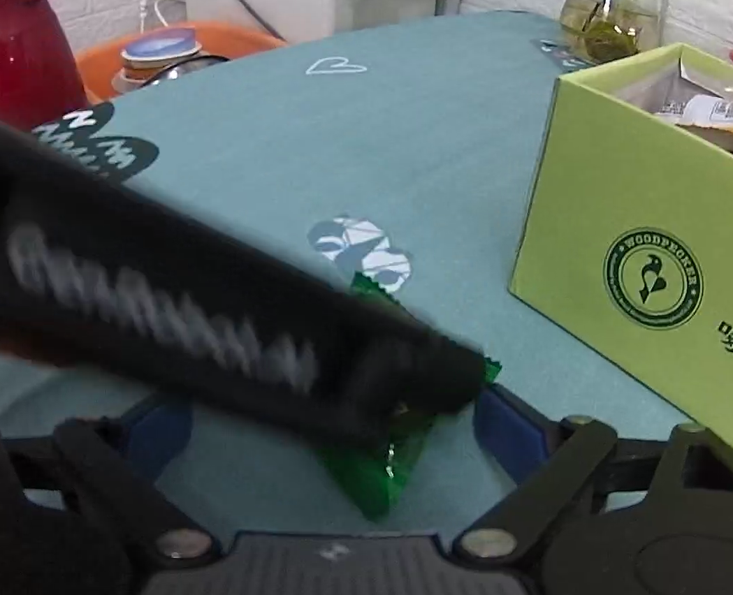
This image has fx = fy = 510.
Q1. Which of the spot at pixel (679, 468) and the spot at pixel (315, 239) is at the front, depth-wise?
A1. The spot at pixel (679, 468).

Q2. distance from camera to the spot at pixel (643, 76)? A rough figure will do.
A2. About 19 cm.

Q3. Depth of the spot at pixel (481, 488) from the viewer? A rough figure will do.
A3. About 15 cm.

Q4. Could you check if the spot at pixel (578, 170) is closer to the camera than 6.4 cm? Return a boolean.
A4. False

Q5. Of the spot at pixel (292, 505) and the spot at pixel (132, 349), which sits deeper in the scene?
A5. The spot at pixel (292, 505).

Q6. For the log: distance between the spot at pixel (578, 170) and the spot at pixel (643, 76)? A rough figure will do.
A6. About 8 cm.

